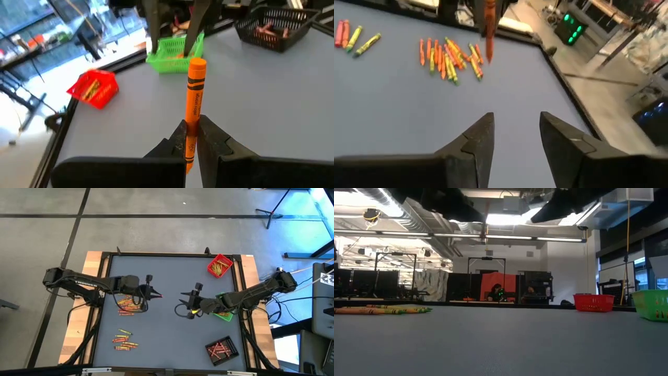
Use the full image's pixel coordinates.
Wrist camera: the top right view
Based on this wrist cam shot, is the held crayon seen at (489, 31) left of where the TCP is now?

Yes.

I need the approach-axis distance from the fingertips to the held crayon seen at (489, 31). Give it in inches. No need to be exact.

About 3 in, forward only.

